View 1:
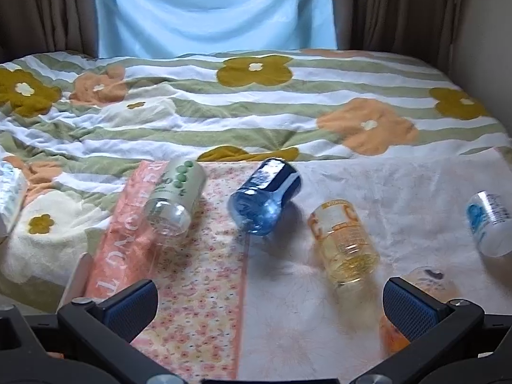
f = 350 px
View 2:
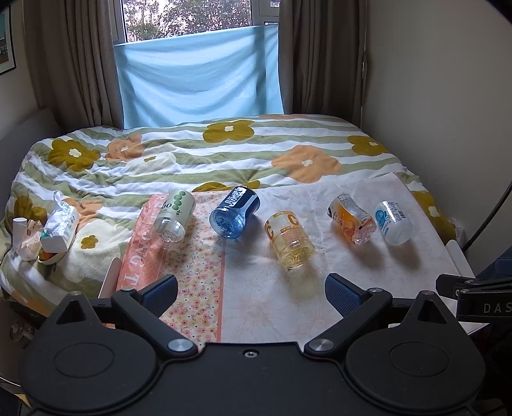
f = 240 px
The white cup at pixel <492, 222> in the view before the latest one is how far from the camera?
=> About 14.7 inches.
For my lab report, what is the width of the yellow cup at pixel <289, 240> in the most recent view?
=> About 2.2 inches.
